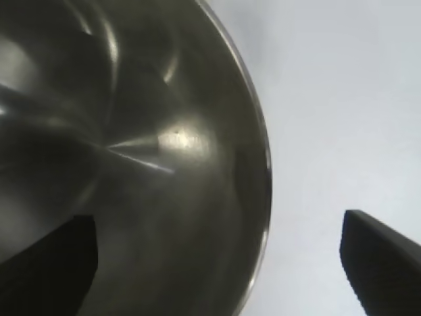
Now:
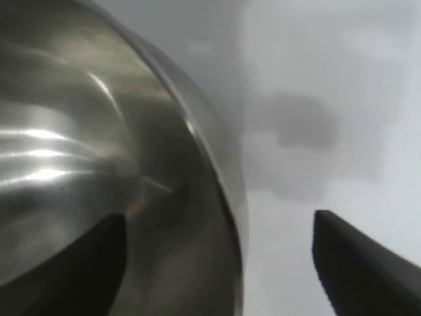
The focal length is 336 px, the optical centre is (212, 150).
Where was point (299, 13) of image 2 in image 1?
out of view
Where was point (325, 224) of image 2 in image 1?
on the gripper
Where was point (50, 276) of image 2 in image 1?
on the gripper
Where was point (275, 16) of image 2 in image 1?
out of view
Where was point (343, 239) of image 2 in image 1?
on the gripper
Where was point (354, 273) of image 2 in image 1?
on the gripper
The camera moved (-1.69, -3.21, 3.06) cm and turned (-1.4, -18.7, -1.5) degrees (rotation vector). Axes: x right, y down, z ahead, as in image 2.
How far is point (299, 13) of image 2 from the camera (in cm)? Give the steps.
Same point in image 1: out of view, so can't triangulate
Estimated depth ~ 18.1 cm
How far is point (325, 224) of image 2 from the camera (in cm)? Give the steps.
Same point in image 1: it moves with the camera, so can't triangulate
Estimated depth ~ 10.8 cm
